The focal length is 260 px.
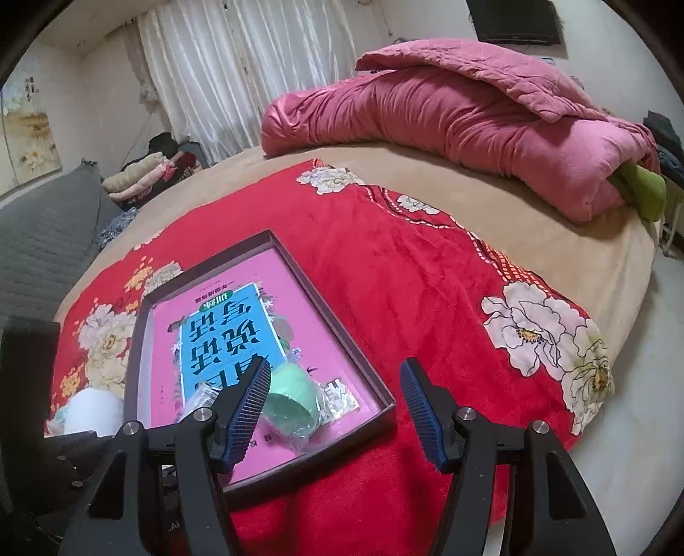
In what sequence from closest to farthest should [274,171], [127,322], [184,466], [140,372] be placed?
[184,466]
[140,372]
[127,322]
[274,171]

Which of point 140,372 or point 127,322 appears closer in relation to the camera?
point 140,372

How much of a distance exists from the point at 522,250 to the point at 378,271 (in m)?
0.175

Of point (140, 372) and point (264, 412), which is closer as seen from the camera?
point (264, 412)

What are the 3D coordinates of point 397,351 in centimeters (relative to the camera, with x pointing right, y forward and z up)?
(4.7, 19.8, -4.5)

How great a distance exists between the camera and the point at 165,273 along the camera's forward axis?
0.433m

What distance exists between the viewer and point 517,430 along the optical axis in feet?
0.213

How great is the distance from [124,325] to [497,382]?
532 millimetres

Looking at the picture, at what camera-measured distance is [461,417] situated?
0.071m

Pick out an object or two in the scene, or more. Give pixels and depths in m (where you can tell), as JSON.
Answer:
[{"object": "grey sofa", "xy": [43, 240]}, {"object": "red blanket", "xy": [406, 278], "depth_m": 0.256}, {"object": "sponge", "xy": [291, 396], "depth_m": 0.151}, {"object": "folded pink quilt", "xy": [470, 120], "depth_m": 0.365}]

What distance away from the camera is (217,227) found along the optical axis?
0.509 metres

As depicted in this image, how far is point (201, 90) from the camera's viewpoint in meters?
1.753

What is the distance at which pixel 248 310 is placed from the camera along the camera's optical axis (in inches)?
11.16

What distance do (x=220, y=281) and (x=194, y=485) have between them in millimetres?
328

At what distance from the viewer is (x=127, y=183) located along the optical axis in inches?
51.35

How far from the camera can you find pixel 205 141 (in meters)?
2.101

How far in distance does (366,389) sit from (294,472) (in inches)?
3.16

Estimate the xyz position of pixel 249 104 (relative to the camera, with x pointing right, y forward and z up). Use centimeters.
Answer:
(-89.9, 207.6, 192.7)
